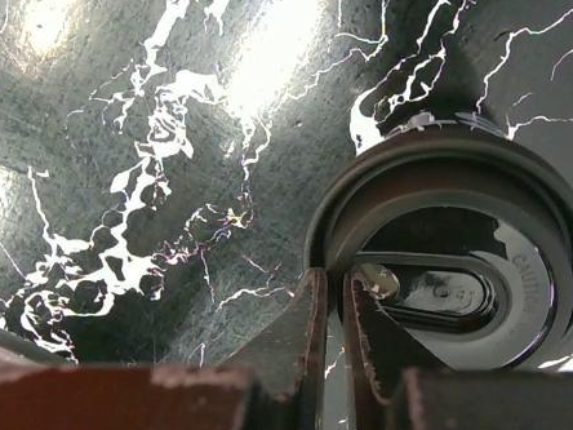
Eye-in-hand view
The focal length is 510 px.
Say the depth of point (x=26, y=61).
24.4 cm
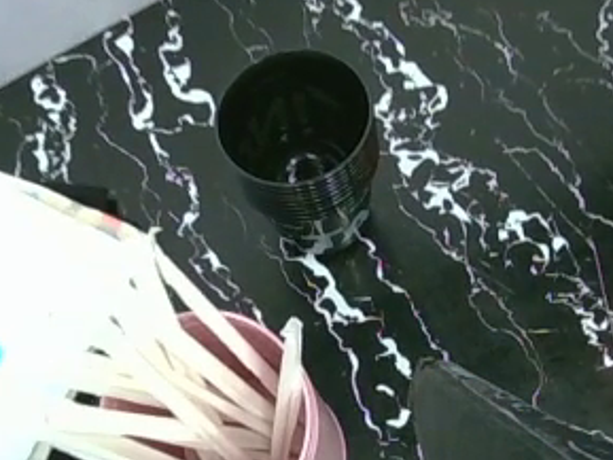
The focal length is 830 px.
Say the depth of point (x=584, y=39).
61.9 cm
